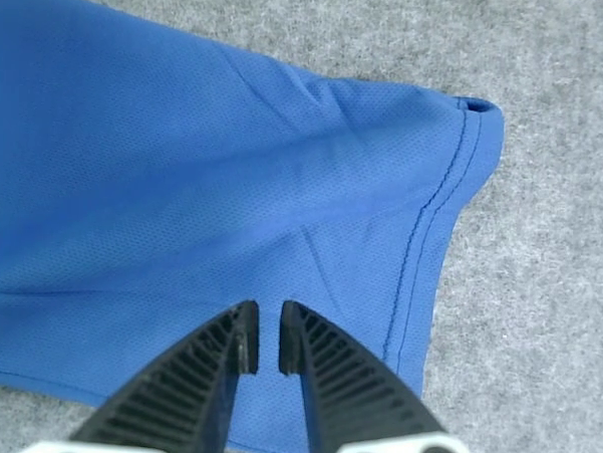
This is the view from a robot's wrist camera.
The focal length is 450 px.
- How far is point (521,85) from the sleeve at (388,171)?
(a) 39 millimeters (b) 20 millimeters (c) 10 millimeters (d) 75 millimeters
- (d)
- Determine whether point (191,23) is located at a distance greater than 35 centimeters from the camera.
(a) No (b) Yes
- (a)
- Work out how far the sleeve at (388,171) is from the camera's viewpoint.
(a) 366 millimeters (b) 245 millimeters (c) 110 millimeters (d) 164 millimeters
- (d)
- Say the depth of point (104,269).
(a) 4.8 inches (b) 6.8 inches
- (b)
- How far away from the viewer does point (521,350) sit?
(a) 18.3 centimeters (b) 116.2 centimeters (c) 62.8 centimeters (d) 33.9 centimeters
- (a)
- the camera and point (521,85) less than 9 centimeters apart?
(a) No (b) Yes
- (a)
